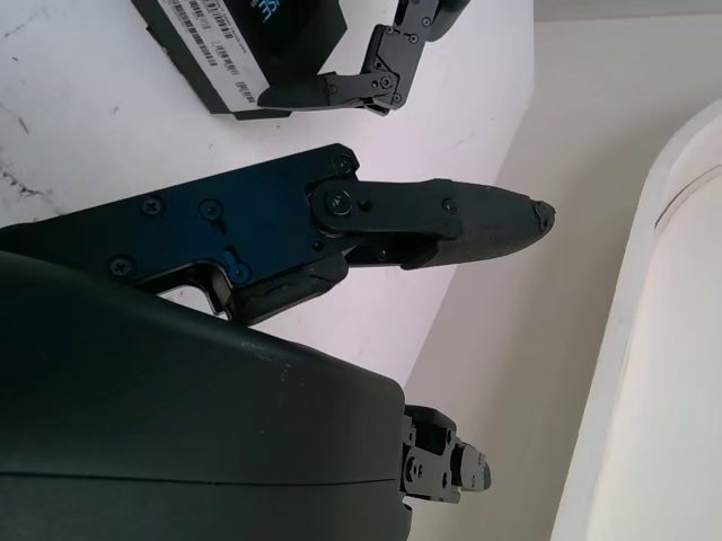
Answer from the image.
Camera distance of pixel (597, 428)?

approx. 63.3 cm

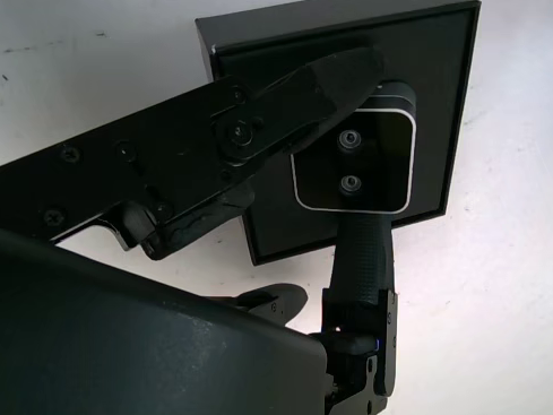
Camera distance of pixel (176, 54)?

approx. 15.9 cm

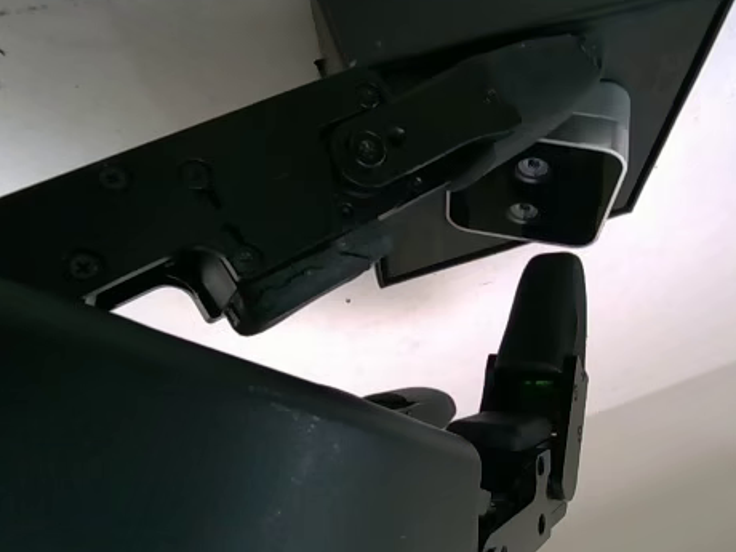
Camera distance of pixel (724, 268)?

approx. 39.4 cm

